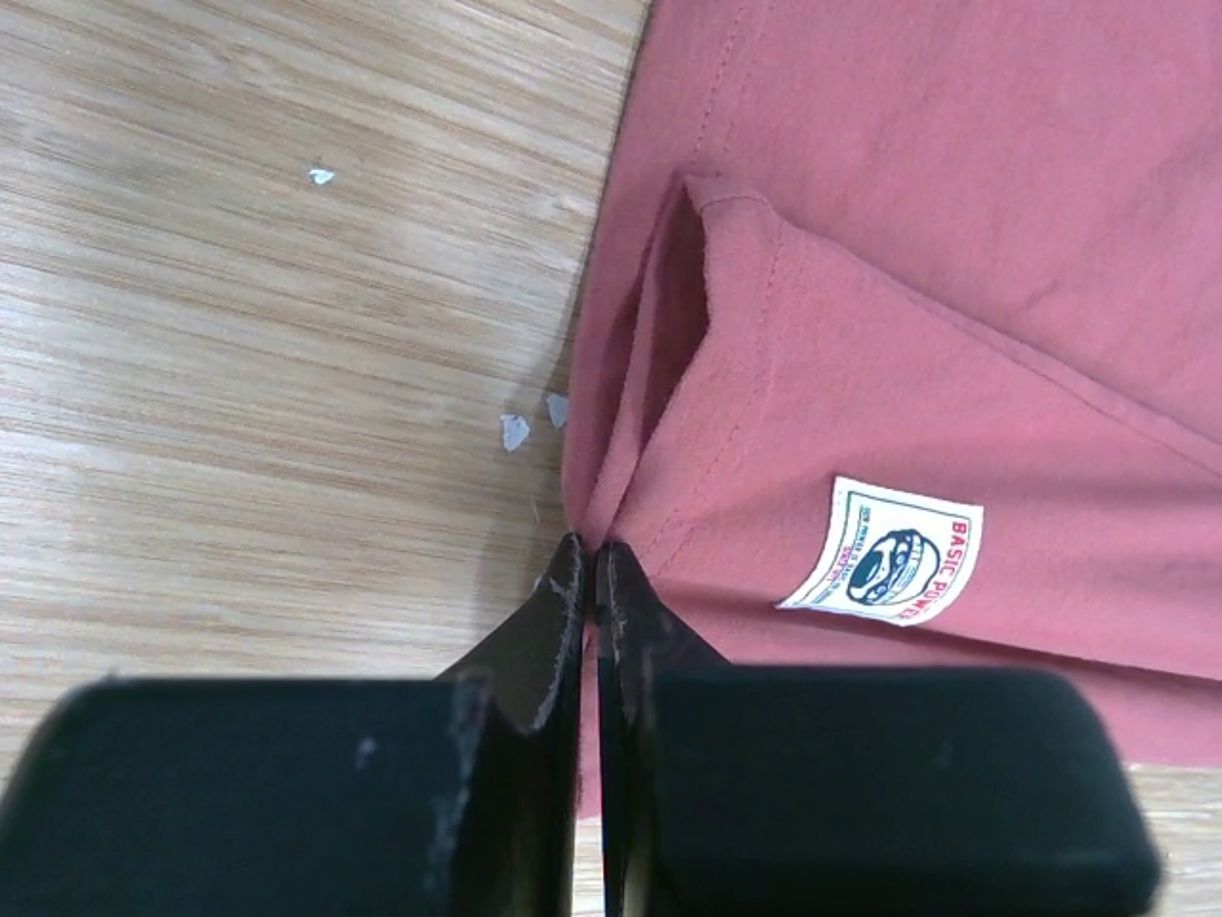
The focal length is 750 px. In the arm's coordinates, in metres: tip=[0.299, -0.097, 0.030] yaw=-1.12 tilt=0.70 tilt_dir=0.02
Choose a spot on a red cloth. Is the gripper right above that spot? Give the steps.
Red cloth: at (909, 237)
Where the gripper would land: (567, 523)
Gap right in the image ≈ 0.081 m
Gap up in the image ≈ 0.063 m
Image right, in the arm's axes = (cos(yaw), sin(yaw)) = (cos(-1.12), sin(-1.12)) = (0.436, -0.900)
Image up, in the arm's axes = (-sin(yaw), cos(yaw)) = (0.900, 0.436)
Move = gap right × image right + gap up × image up = 0.081 × (0.436, -0.900) + 0.063 × (0.900, 0.436) = (0.092, -0.045) m
Goal = tip + move = (0.299, -0.097) + (0.092, -0.045) = (0.391, -0.142) m
Distance to move = √(0.092² + (-0.045)²) = 0.102 m
Lined up (within 0.02 m)? 0.102 ≥ 0.02, so no
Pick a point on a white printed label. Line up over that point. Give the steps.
White printed label: at (898, 558)
Where the gripper would land: (567, 523)
Gap right in the image ≈ 0.074 m
Gap up in the image ≈ -0.009 m
Image right, in the arm's axes = (cos(yaw), sin(yaw)) = (cos(-1.12), sin(-1.12)) = (0.436, -0.900)
Image up, in the arm's axes = (-sin(yaw), cos(yaw)) = (0.900, 0.436)
Move = gap right × image right + gap up × image up = 0.074 × (0.436, -0.900) + (-0.009) × (0.900, 0.436) = (0.024, -0.071) m
Goal = tip + move = (0.299, -0.097) + (0.024, -0.071) = (0.323, -0.168) m
Distance to move = √(0.024² + (-0.071)²) = 0.075 m
Already lined up (within 0.02 m)? 0.075 ≥ 0.02, so no
